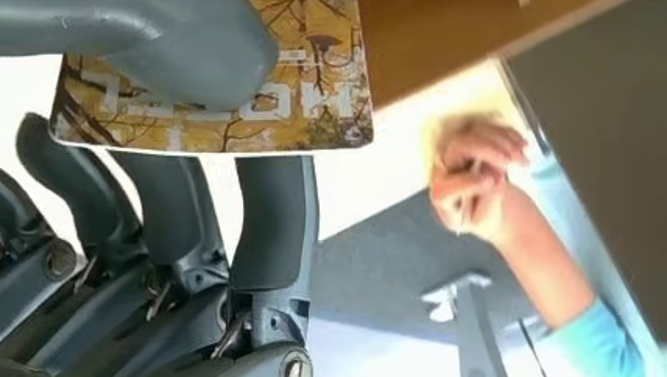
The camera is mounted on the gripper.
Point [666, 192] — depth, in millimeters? 287 millimeters.
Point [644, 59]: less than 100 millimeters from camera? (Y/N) N.
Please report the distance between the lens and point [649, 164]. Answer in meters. 0.298 meters.
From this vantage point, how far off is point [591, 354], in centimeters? 83.8 centimeters.
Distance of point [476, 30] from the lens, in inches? 9.3 inches.
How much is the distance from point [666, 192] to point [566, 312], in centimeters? 59.1 centimeters.
